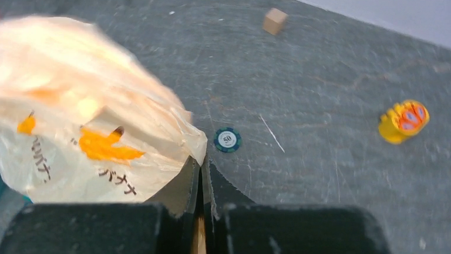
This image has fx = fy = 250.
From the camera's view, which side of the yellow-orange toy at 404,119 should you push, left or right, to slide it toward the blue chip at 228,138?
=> right
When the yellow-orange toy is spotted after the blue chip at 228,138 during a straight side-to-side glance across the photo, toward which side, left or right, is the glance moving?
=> right
